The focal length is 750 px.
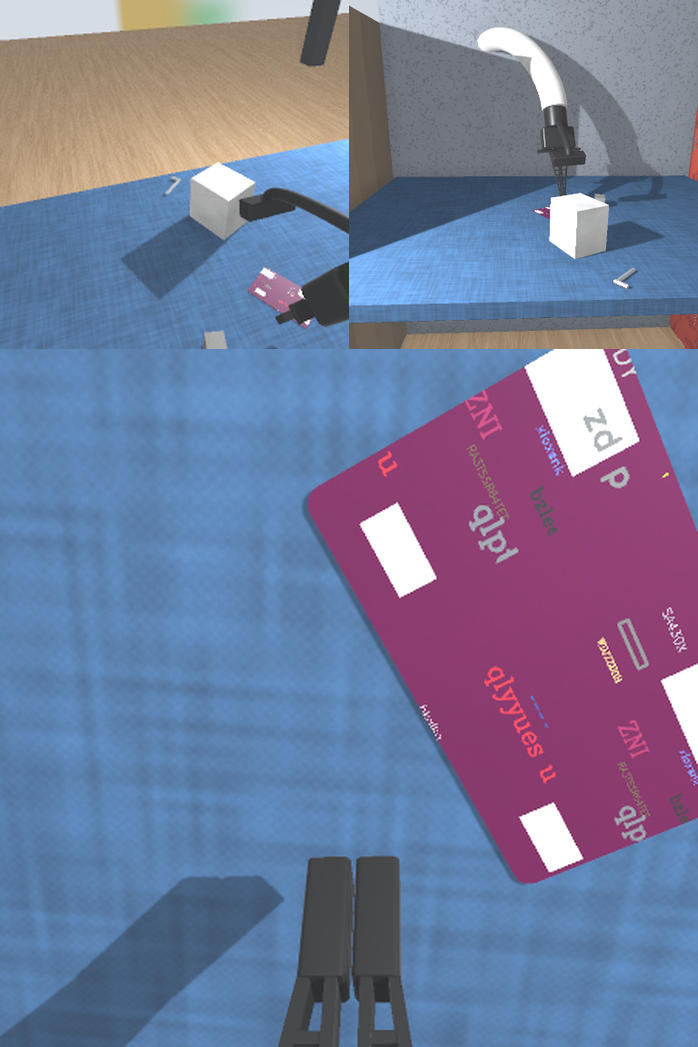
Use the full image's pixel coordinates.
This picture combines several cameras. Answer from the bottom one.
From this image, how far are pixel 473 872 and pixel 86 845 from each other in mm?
79

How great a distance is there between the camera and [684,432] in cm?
11.4

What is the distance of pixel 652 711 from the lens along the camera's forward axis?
0.131 metres

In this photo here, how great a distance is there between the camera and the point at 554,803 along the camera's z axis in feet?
0.456

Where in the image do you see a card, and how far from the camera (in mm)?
[555, 611], 126 mm

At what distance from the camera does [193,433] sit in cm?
12.2

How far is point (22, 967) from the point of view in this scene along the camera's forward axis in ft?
0.551

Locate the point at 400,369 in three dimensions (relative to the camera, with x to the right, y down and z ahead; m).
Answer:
(0.008, -0.050, 0.115)

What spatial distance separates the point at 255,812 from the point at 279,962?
0.122 feet

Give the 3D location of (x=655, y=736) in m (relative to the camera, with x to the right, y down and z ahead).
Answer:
(0.055, 0.007, 0.132)

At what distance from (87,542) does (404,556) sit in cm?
5.4

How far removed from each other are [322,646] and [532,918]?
2.80 inches

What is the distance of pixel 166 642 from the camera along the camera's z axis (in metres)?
0.136

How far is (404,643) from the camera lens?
131 millimetres

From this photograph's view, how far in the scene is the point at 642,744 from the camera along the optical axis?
13.3cm
